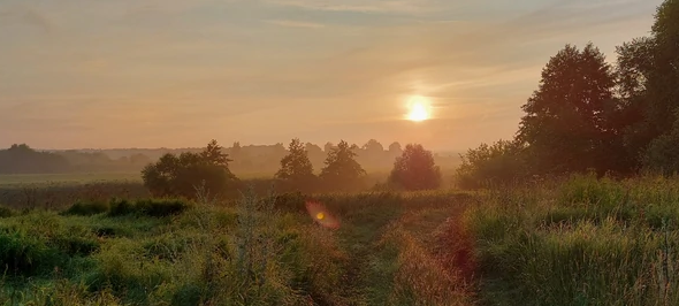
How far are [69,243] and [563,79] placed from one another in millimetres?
30102

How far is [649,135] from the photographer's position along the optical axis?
24.5 metres

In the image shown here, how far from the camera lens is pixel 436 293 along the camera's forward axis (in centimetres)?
619

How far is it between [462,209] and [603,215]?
6863 mm

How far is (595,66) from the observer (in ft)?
97.2

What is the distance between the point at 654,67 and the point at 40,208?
100 ft

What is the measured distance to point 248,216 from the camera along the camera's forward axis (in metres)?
6.96

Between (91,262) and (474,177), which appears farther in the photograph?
(474,177)

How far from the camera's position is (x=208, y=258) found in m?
6.46

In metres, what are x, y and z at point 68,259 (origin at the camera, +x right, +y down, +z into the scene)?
(-5.07, 2.01, 8.70)

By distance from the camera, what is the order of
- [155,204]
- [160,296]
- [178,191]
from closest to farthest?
[160,296], [155,204], [178,191]

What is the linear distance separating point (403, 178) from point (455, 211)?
132 ft

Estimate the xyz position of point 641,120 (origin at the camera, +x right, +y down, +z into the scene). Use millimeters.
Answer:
(18150, -1964, 26468)

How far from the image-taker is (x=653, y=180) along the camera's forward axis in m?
12.5

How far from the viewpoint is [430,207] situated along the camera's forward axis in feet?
69.7

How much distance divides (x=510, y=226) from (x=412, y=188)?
46.7m

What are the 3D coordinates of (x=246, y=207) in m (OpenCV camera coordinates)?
(-1.46, 0.88, 7.28)

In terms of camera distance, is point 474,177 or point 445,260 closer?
point 445,260

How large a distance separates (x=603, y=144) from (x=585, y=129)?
1444mm

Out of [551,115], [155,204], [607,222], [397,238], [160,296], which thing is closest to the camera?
[160,296]

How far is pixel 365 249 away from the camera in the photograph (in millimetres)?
12236

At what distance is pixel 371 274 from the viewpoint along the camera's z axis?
360 inches

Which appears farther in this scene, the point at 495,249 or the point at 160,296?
the point at 495,249
